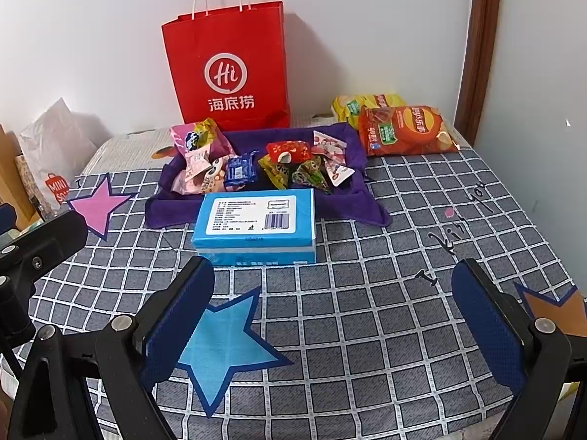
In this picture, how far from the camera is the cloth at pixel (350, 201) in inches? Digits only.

17.2

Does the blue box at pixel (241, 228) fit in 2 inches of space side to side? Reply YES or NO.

NO

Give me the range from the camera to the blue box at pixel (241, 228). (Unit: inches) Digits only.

14.1

